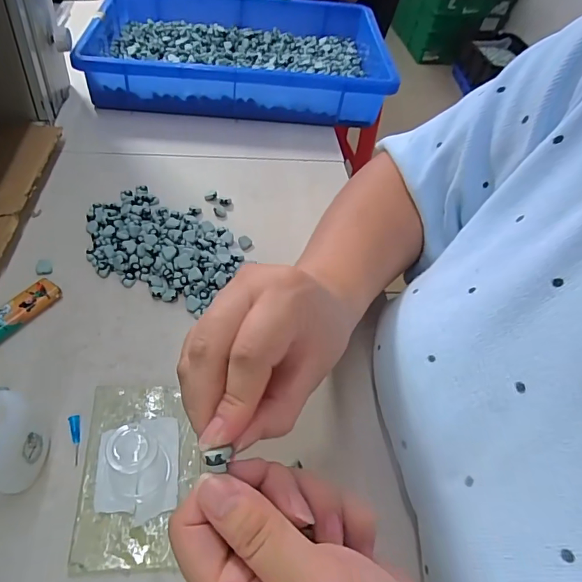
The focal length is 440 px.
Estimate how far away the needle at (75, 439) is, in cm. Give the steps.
Endpoints: (73, 414), (76, 465)
True size ≈ 3.2 cm
Size in the image = √((76 − 73)² + (465 − 414)²) = 51 px
Depth = focal length × true size ÷ size in the image = 440 × 3.2 ÷ 51 = 27.6 cm
